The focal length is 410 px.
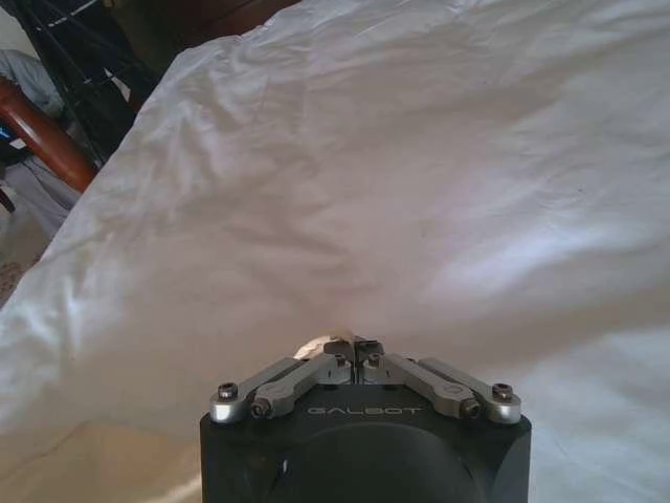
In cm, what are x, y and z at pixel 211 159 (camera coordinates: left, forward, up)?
(18.9, 65.1, 15.0)

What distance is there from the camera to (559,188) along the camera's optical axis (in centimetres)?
33.2

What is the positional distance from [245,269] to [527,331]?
26.8cm

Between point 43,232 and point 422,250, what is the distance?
2.995 meters

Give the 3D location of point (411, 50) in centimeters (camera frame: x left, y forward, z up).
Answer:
(-12.8, 64.4, 32.1)

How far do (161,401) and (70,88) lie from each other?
1.848m

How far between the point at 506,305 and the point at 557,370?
58 mm

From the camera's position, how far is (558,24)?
1.618 ft

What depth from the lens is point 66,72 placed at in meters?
1.687

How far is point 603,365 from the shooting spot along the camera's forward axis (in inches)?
9.22

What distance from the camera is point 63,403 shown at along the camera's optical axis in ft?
1.355

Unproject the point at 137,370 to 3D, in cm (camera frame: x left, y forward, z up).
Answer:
(18.6, 39.3, -11.2)

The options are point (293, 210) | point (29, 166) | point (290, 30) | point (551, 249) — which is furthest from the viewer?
point (29, 166)

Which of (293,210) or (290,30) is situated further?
(290,30)

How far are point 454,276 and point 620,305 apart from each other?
0.110 metres

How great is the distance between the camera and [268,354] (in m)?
0.347

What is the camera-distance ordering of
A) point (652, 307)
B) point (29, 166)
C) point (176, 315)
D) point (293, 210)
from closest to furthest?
point (652, 307), point (176, 315), point (293, 210), point (29, 166)

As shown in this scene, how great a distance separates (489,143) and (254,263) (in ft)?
0.863

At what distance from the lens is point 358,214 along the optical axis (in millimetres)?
418

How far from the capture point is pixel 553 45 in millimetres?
469

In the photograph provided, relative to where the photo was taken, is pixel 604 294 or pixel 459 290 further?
pixel 459 290

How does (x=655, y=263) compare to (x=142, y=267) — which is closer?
(x=655, y=263)

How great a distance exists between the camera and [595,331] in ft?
0.818
